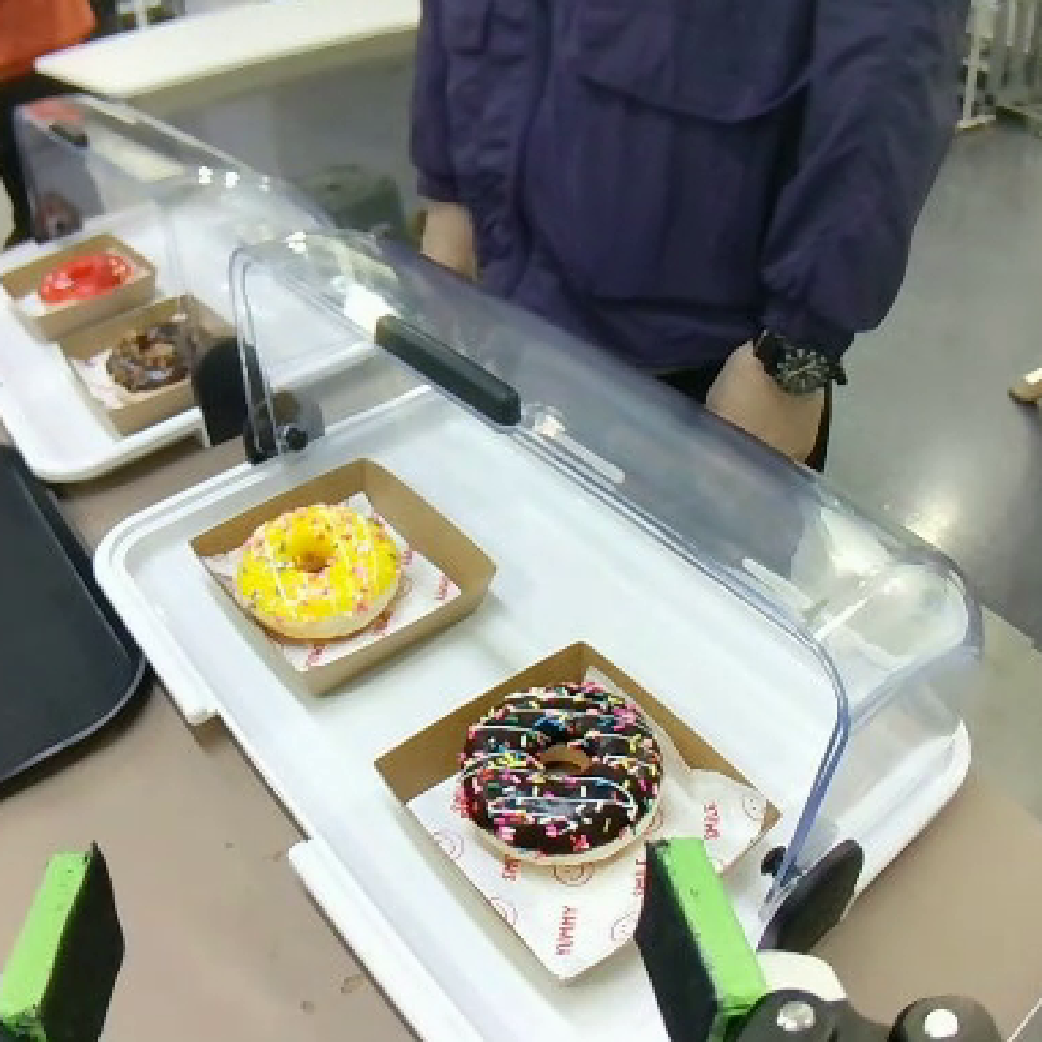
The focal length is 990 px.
Query: Pushing the yellow donut from its right side in the image, would it travel toward the edge or the middle of the photo?
Result: the edge
Query: Moving the yellow donut which way, right or left, would make it more off-centre in the picture?
Result: left
